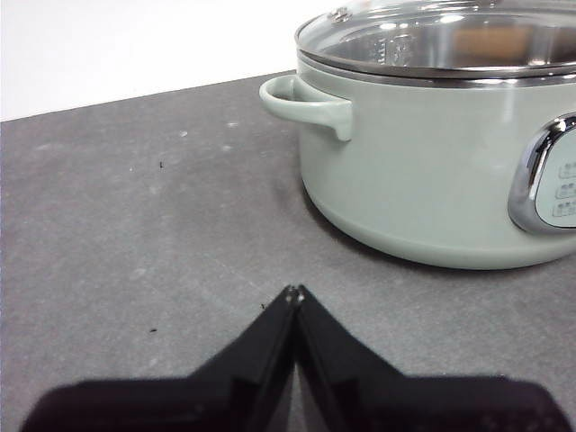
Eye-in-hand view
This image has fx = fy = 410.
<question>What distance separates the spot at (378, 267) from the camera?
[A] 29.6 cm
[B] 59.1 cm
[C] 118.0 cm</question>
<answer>A</answer>
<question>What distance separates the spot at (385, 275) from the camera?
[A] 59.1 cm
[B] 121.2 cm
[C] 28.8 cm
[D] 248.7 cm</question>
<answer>C</answer>
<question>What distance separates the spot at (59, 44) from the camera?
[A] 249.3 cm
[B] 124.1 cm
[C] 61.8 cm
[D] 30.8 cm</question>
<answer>C</answer>
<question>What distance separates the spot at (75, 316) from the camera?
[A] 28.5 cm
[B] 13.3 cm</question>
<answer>A</answer>
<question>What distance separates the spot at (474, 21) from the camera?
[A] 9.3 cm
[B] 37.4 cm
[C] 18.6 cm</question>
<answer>B</answer>
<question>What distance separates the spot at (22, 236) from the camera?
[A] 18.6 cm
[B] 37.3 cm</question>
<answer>B</answer>
